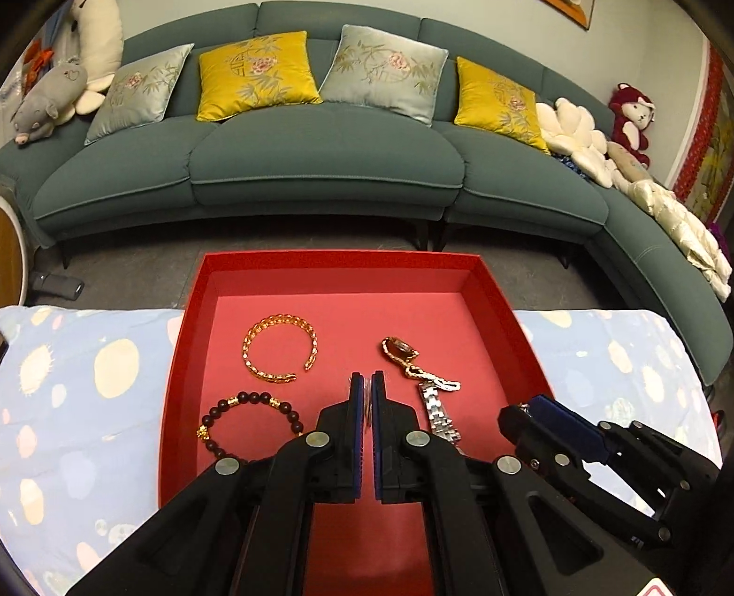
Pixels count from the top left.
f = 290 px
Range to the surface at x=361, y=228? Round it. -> 40 inches or so.
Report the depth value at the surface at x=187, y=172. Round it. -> Its depth is about 22 inches.
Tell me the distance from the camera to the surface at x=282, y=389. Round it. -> That's 8 inches.
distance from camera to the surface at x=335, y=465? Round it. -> The camera is 3 inches from the surface at x=335, y=465.
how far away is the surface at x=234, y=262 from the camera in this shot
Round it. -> The depth is 8 inches.
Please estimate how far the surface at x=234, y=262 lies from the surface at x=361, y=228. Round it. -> Looks like 33 inches.
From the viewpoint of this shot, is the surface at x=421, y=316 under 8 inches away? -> No.
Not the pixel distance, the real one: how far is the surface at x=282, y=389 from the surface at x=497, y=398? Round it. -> Straight line: 7 inches.
